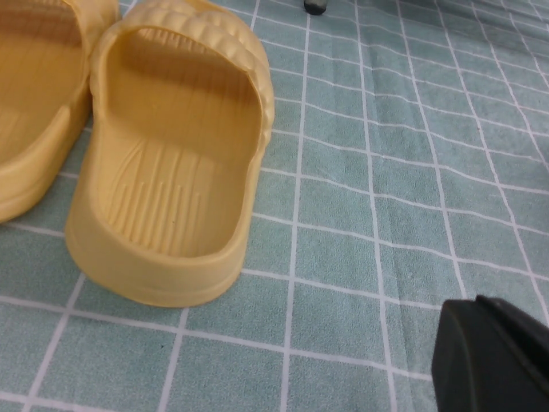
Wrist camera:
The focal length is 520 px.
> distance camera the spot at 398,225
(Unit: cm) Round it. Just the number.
30
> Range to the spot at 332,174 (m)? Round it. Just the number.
0.32
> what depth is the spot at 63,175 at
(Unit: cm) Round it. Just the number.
27
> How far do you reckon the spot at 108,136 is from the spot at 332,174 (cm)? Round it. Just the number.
13
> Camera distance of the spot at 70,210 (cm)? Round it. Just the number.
23
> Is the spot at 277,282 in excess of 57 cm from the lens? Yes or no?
no
